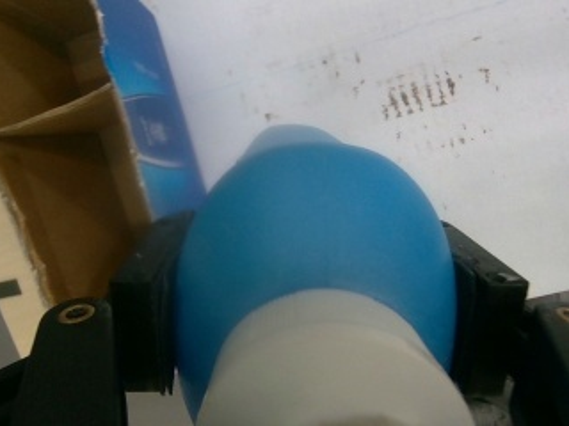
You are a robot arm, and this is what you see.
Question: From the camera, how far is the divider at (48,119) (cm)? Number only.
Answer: 24.6

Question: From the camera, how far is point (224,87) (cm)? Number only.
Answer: 38.8

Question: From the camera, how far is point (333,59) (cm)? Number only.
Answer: 38.2

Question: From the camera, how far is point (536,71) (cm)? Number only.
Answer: 38.5

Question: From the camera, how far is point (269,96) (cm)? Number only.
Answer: 38.9

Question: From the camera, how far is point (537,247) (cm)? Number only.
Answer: 42.0

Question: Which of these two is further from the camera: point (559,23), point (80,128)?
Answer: point (559,23)

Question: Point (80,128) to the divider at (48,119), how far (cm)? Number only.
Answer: 8.1

